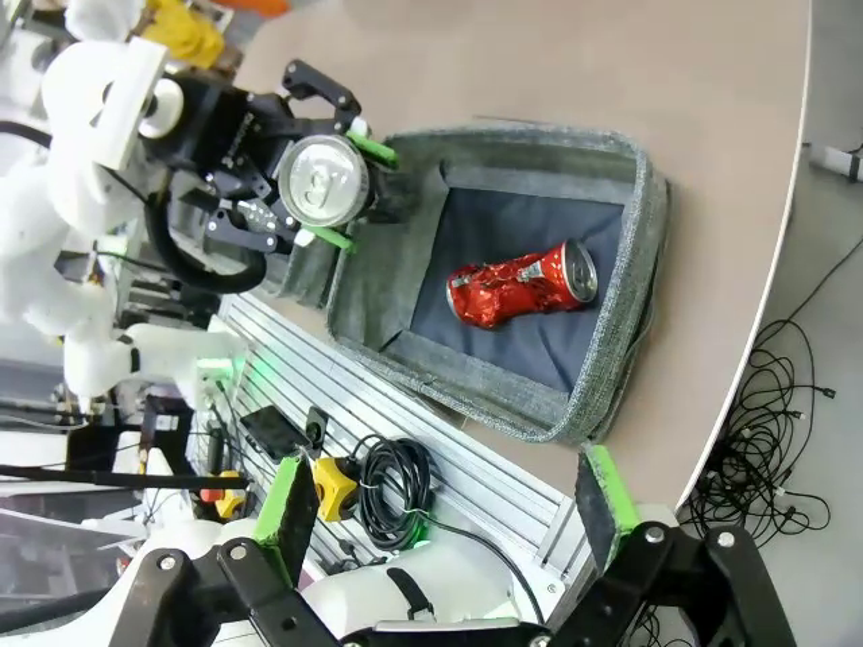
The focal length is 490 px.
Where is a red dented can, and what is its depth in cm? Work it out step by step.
Position in the image: (518, 286)
Endpoints: (514, 258), (529, 313)
Size in the image = √((529 - 514)² + (313 - 258)²) = 57 px
Real size ≈ 4.8 cm
Depth = focal length · real size / size in the image = 490 · 4.8 / 57 = 41.3 cm
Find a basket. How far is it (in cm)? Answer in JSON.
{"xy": [634, 297], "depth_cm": 31.8}
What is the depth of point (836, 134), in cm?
89.3
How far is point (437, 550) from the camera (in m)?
0.548
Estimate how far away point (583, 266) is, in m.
0.369
